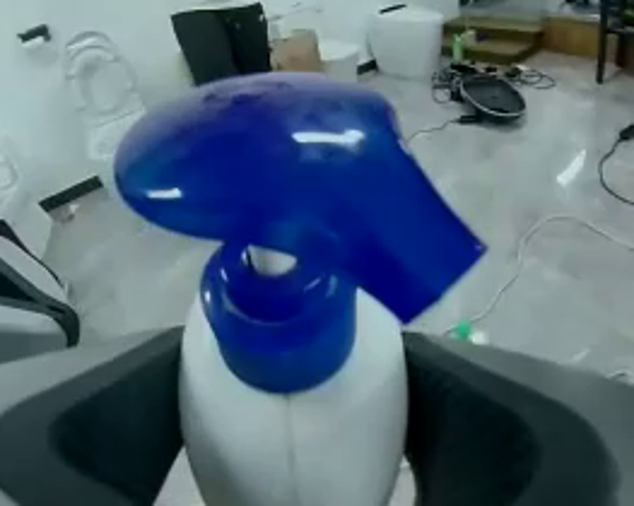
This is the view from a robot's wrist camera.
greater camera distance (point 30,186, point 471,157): Point 30,186
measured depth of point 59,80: 5.6ft
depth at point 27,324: 0.5ft
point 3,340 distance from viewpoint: 0.4ft
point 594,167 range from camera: 4.5ft
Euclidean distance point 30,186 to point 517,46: 12.1ft
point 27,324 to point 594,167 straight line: 6.1ft
